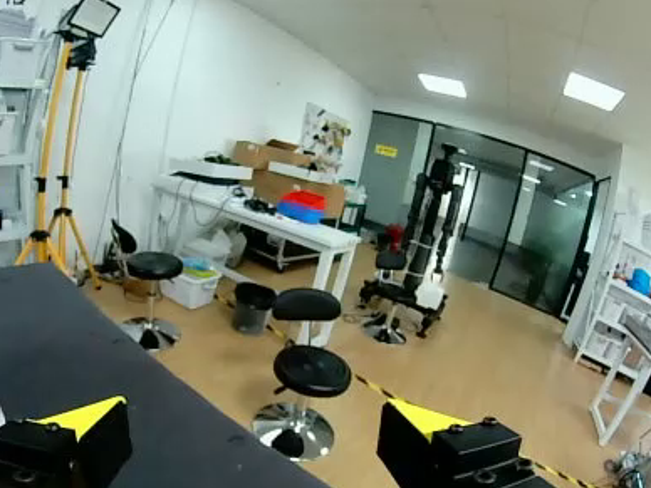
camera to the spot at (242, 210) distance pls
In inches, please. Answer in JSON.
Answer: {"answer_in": 80.4}
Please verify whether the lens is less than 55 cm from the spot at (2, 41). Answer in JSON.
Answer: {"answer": false}
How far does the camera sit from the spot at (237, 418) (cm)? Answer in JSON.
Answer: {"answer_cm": 137.8}
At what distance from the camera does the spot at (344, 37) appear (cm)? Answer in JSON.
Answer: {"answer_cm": 329.4}
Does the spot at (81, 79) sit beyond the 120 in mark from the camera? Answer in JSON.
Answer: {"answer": false}
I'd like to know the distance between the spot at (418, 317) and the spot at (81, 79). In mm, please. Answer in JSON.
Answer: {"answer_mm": 3174}
